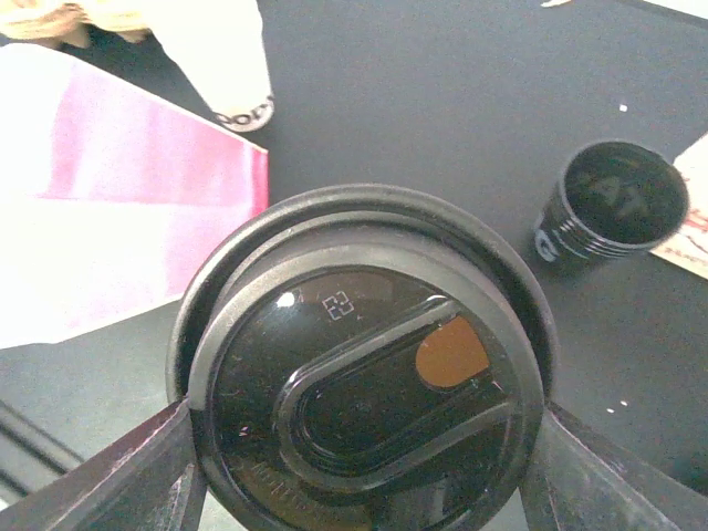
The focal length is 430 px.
please estimate depth for point (295, 383)
In cm, please. Leave out the unit.

8.7

please estimate depth for point (537, 454)
In cm, please. Leave out the unit.

6.9

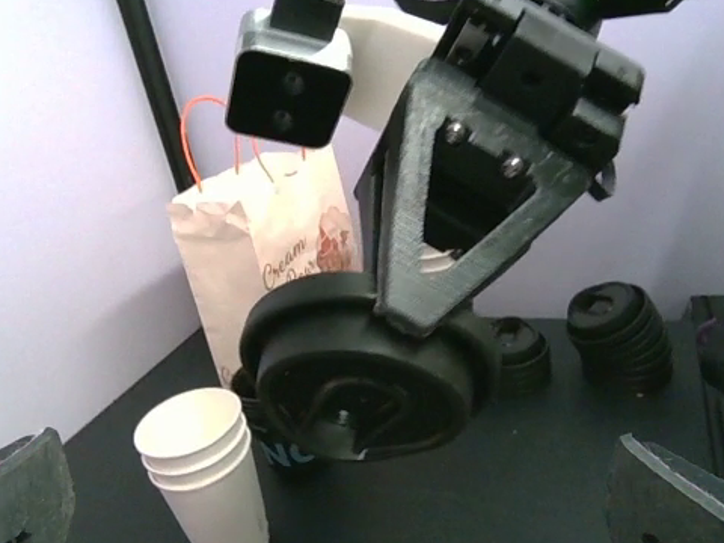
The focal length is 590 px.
please estimate depth for point (490, 154)
In cm, please. Leave out the unit.

18.9

please estimate depth for point (481, 56)
In cm, please. Leave out the unit.

19.6

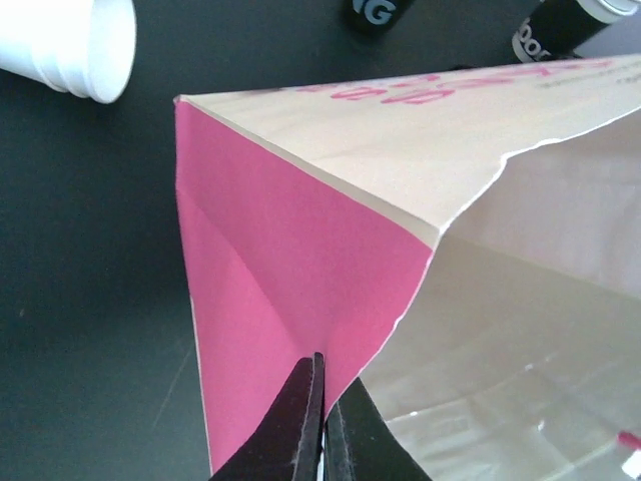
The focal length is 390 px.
please estimate depth for point (26, 66)
In cm, please. Leave out the unit.

26.2

please estimate depth for point (480, 64)
In cm, please. Leave out the unit.

48.6

